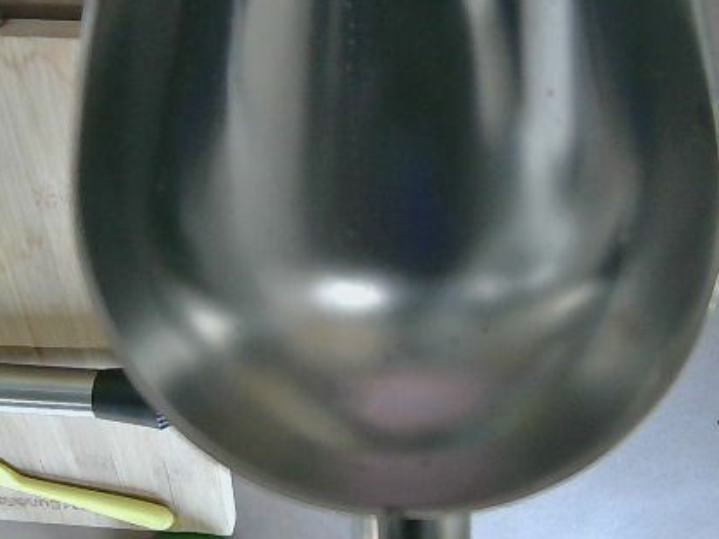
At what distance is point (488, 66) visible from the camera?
10.8 cm

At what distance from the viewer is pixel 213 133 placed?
0.347 feet

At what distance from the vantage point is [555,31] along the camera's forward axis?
0.115m

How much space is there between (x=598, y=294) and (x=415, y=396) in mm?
30

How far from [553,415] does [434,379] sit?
19mm

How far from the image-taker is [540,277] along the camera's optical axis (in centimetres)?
10.2

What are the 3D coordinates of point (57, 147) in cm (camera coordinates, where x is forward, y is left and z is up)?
(32.2, 12.2, 4.9)

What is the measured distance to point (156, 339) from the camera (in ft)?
0.343

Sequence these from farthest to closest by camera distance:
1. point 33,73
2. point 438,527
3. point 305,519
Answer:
point 305,519 > point 33,73 > point 438,527

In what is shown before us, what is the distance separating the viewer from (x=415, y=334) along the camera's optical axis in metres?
0.097

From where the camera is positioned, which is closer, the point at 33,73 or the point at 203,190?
the point at 203,190

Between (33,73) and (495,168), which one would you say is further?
(33,73)

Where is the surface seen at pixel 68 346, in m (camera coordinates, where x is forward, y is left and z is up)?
(0.396, 0.146, -0.039)

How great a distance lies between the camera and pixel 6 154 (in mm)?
326

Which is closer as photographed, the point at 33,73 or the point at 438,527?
the point at 438,527

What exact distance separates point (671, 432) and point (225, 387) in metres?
0.388

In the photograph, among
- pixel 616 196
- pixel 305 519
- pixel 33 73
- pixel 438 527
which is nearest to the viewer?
pixel 438 527

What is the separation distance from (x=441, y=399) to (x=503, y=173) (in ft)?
0.099

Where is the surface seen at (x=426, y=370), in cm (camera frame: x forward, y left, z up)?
(9.6, -0.8, -1.2)

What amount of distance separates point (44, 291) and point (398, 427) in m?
0.318

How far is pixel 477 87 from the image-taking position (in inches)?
4.19

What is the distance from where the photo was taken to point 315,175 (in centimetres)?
10.2
